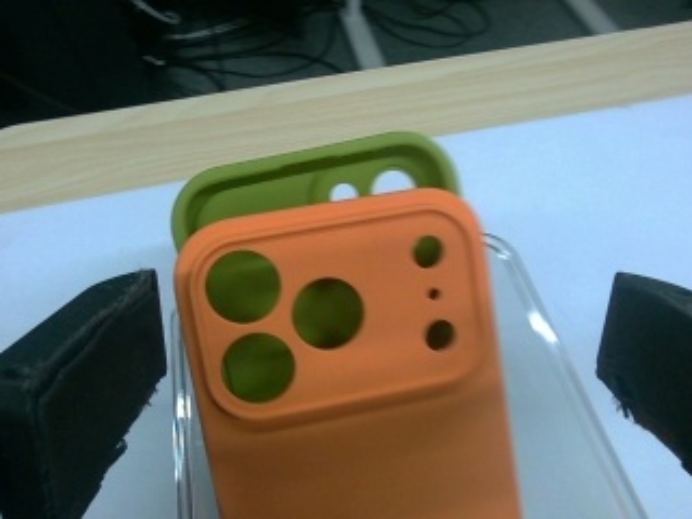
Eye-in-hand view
What distance separates pixel 347,440 from the camera?
around 109mm

Report the depth value at pixel 251,256.
around 103mm

Seen from the camera, which is farther off, pixel 554,463 or pixel 478,120?
pixel 478,120

Is pixel 455,130 less than 200mm from the camera?
no

How much is the distance from pixel 554,463 to pixel 636,184?
around 153mm

how far apart pixel 347,440 and pixel 59,102
around 1221mm

As seen in the photo, which lies farther from the camera: pixel 59,102 or pixel 636,184?
pixel 59,102

How far off is pixel 251,256 from pixel 478,120?
around 246mm

